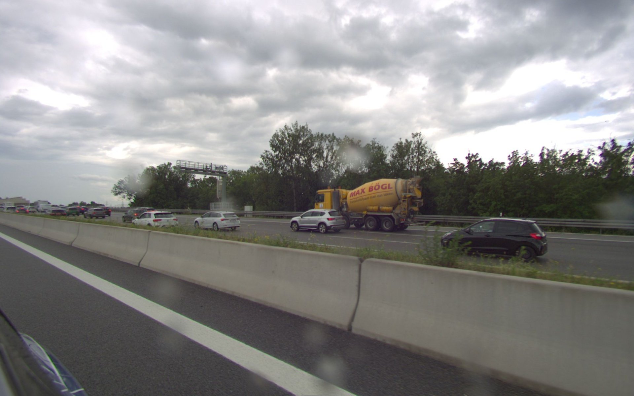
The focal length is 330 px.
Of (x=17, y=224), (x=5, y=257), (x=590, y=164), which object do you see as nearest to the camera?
(x=5, y=257)

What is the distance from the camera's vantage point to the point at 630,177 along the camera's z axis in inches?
1751

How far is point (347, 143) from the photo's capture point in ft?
233

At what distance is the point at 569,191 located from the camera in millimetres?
44636

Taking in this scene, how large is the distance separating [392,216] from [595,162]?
50.2 metres

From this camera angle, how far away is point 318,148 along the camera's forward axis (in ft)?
228

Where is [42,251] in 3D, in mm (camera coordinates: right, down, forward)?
(-8324, 1638, 10186)

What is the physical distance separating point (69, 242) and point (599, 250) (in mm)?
20418

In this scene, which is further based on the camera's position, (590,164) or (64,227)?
(590,164)

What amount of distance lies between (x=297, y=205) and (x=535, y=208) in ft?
146

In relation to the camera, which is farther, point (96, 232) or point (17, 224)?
point (17, 224)

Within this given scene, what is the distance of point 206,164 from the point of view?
2073 inches

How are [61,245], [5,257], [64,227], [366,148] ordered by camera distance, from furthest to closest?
[366,148], [64,227], [61,245], [5,257]

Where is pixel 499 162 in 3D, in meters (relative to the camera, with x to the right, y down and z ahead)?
(33.52, -6.02, 58.82)

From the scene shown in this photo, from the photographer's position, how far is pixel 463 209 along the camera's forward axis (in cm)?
5826

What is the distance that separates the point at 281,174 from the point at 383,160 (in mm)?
21837

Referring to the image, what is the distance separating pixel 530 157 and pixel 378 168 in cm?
2496

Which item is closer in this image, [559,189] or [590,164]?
[559,189]

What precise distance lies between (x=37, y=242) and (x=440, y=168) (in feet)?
249

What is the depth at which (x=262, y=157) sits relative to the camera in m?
74.9

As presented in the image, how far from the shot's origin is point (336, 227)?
2161 cm

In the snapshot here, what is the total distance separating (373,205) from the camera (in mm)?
23965

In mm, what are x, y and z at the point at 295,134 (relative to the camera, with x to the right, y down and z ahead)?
(-3680, -13461, 72519)
